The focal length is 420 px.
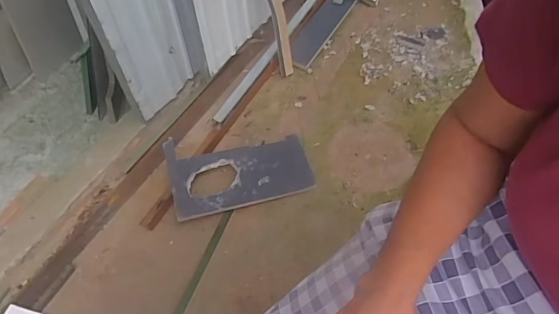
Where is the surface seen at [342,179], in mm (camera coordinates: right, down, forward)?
(172, 62, 1149)

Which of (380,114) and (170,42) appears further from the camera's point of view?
(380,114)

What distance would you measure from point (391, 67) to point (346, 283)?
1.058 metres

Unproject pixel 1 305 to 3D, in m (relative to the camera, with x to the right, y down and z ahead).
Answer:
(-0.633, 0.339, 0.963)

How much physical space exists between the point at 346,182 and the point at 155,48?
0.622 meters

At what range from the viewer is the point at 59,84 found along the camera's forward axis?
5.290ft

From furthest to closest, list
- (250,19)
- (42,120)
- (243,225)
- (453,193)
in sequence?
1. (42,120)
2. (250,19)
3. (243,225)
4. (453,193)

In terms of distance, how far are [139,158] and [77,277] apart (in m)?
0.358

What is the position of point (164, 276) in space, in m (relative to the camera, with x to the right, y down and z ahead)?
(-0.278, 0.290, 1.023)

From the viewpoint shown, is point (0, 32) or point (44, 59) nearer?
point (0, 32)

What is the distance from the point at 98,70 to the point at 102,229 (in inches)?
20.01

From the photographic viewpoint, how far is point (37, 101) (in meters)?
1.531

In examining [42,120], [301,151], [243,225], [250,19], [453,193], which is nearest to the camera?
[453,193]

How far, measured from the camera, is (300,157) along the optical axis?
1187 mm

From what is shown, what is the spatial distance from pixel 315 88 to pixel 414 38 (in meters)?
0.418

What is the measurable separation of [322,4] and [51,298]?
1.245m

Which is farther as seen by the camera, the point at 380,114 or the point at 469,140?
the point at 380,114

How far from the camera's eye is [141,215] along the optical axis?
110.7cm

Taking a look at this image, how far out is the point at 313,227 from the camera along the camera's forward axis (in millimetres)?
1082

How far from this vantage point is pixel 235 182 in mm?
1113

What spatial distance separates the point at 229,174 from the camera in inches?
44.63

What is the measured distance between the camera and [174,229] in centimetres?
108.8

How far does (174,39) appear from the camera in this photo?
115.4cm
